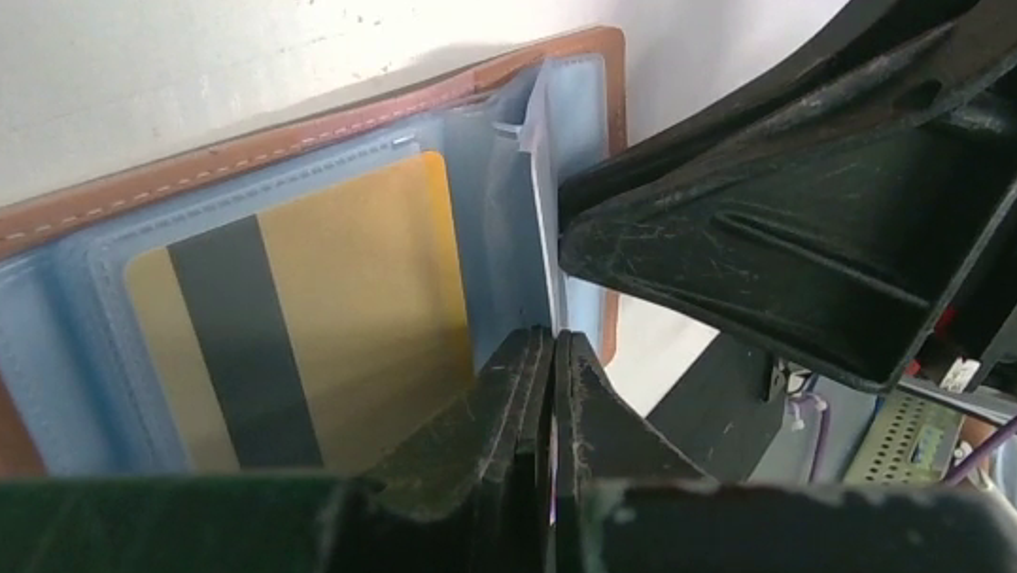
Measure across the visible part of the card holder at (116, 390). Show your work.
Real size ≈ 8.9 cm
Edge pixels: (24, 420), (551, 229)
Size in the image = sqrt((551 - 24)^2 + (420 - 229)^2) = 561 px
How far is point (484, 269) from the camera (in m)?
0.15
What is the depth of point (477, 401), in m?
0.10
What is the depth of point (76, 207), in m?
0.09
